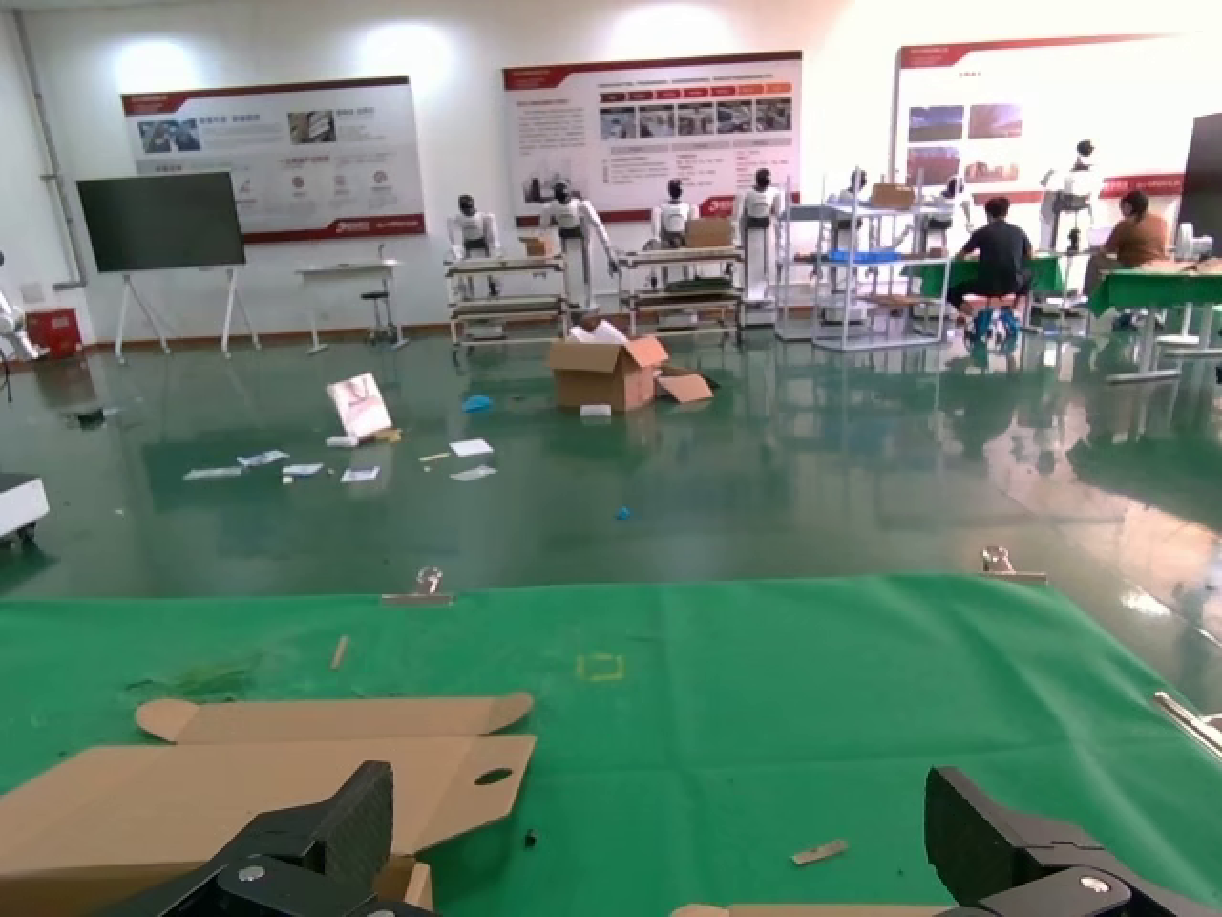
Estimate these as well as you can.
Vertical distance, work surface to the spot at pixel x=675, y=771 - 0mm.
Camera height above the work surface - 337mm.
